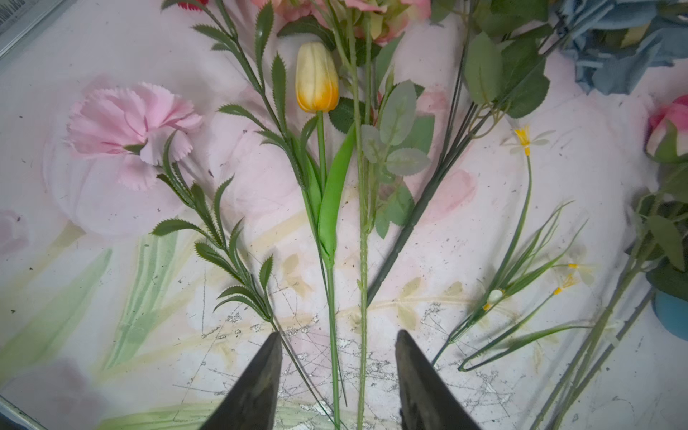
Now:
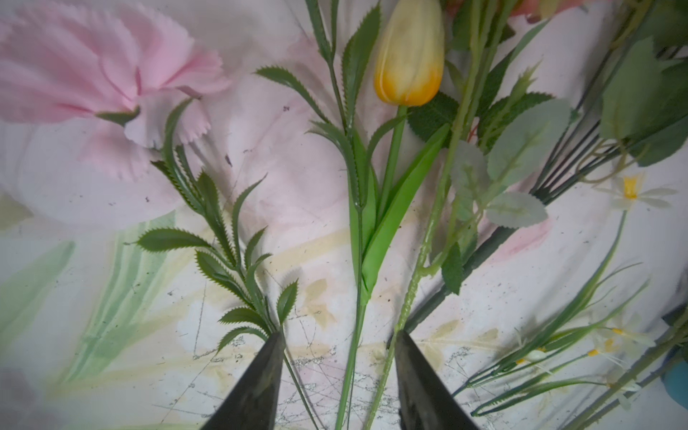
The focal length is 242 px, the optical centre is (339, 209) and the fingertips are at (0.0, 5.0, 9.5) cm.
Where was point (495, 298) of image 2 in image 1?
[448, 253]
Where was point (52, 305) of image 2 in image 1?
[97, 301]
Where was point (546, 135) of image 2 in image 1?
[407, 105]
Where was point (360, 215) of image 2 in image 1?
[307, 193]
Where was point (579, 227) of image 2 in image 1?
[502, 179]
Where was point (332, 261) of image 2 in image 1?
[298, 238]
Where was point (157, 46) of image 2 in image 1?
[154, 102]
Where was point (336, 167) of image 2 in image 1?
[287, 165]
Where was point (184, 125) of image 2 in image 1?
[175, 148]
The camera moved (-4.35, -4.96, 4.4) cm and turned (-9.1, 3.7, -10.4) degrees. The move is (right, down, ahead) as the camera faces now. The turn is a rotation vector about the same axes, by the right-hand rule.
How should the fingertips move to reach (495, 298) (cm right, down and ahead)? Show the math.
In image 1: (448, 253)
Lens distortion: small
With the camera's turn undone = (448, 253) rotated by (9.1, -3.7, 10.4) degrees = (422, 230)
Shift in x = 422 − 495 = -73 px
Pixels from centre = 422 − 339 = 83 px
Depth = (focal length × move right − pixels from centre × move ahead) ÷ shift = (242 × (-4.35) − 83 × 4.4) ÷ (-73) = (-1052.7 − 365.2) ÷ (-73) = -1417.9 ÷ (-73) = 19.4 cm
Right of the camera ≈ 12.6 cm
Down from the camera ≈ 6.8 cm
From the fingertips = (right, down, depth) − fingertips = (12.6, 6.8, 19.4) − (0.0, 5.0, 9.5) = (12.6, 1.8, 9.9) cm
Between the fingers? no
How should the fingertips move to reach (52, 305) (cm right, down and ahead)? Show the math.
In image 1: (97, 301)
Lens distortion: small
With the camera's turn undone = (97, 301) rotated by (9.1, -3.7, 10.4) degrees = (63, 217)
Shift in y = 217 − 305 = -88 px
Pixels from centre = 217 − 209 = 8 px
Depth = (focal length × move down − pixels from centre × move ahead) ÷ shift = (242 × (-4.96) − 8 × 4.4) ÷ (-88) = (-1200.32 − 35.2) ÷ (-88) = -1235.52 ÷ (-88) = 14.0 cm
Right of the camera ≈ -16.7 cm
Down from the camera ≈ 5.3 cm
From the fingertips = (right, down, depth) − fingertips = (-16.7, 5.3, 14.0) − (0.0, 5.0, 9.5) = (-16.7, 0.3, 4.5) cm
Between the fingers? no
